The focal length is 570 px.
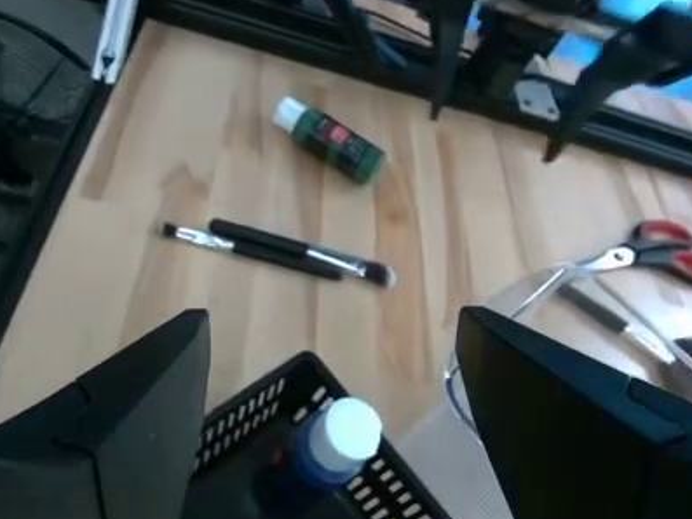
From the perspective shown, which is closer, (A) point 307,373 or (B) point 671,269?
(A) point 307,373

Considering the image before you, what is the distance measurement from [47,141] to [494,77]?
2.670 feet

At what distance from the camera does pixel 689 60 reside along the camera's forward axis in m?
0.33

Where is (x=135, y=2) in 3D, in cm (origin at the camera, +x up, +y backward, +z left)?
(22.0, -46.5, 18.1)

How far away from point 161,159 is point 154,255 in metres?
0.09

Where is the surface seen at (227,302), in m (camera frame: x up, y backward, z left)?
(-0.028, -0.376, 0.080)

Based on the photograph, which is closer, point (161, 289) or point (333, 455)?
point (333, 455)

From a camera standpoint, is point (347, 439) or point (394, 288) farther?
point (394, 288)

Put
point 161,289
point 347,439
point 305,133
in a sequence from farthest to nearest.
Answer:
point 305,133, point 161,289, point 347,439

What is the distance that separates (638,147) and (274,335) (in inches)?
19.94

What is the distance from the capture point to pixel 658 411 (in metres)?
0.07

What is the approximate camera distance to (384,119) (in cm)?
56.0

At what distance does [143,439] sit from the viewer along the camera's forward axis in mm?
70

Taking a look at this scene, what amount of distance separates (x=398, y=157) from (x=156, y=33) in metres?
0.26

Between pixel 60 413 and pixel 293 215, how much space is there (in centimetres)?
38.3

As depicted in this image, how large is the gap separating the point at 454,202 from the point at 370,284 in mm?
139

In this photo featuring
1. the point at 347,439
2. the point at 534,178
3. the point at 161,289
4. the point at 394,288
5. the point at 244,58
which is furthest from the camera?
the point at 534,178

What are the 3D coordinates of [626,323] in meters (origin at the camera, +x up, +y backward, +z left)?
(-0.052, -0.495, -0.231)

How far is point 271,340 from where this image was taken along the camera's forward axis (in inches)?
14.62

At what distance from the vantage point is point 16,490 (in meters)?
0.04

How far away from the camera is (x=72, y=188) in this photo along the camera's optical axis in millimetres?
383

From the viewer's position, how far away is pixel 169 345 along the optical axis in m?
0.09

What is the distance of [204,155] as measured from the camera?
0.45m
